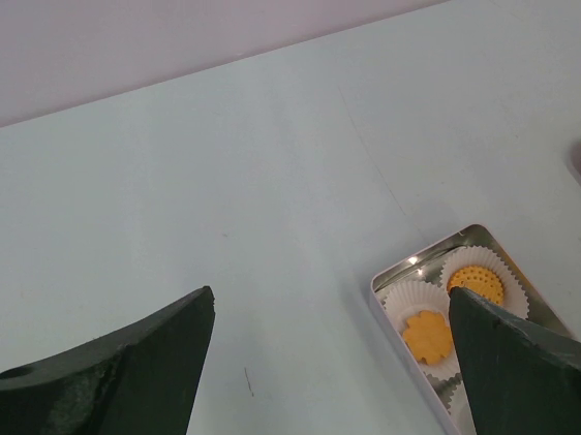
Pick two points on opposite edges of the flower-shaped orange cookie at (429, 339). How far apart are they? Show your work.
Actual size ≈ 4.2 cm
Edges: (416, 314), (440, 361)
Size in pixels = √((440 − 416)² + (361 − 314)²) = 53 px
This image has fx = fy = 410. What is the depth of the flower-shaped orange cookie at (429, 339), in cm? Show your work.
Depth = focal length × actual size ÷ size in pixels = 410 × 4.2 ÷ 53 = 32.5 cm
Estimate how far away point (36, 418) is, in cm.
6.3
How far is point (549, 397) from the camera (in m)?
0.079
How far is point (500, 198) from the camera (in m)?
0.405
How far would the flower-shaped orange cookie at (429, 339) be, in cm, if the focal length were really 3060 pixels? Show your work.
Depth = focal length × actual size ÷ size in pixels = 3060 × 4.2 ÷ 53 = 242.5 cm
